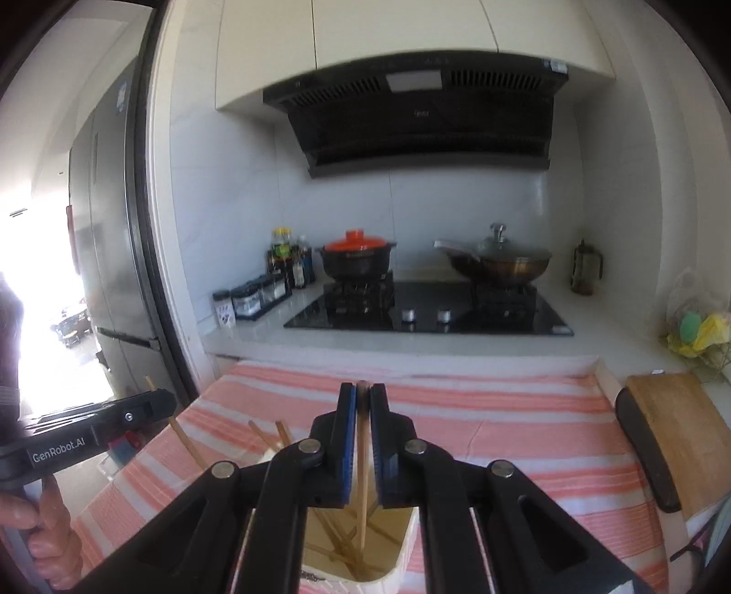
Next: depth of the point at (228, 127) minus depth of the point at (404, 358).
0.175 meters
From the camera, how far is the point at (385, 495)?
0.067 meters
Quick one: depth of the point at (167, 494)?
0.299 meters
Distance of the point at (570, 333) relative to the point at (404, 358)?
0.419 meters
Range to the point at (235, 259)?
0.891 meters
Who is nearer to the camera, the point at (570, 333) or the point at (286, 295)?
the point at (570, 333)
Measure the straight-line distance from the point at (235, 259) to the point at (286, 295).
0.237 meters
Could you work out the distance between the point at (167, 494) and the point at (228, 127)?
1.061 meters
